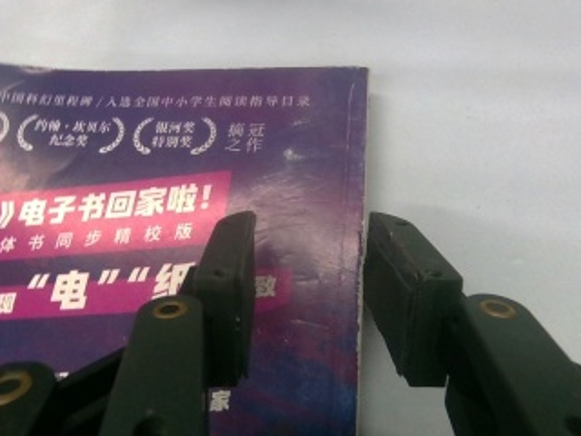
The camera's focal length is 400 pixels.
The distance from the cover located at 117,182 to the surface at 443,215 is 0.10 m.
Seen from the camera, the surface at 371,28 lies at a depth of 0.15 m.
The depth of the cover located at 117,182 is 0.12 m.
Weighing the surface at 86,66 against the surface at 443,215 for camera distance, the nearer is the surface at 443,215.
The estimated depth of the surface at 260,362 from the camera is 0.09 m.
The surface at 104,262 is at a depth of 0.11 m.
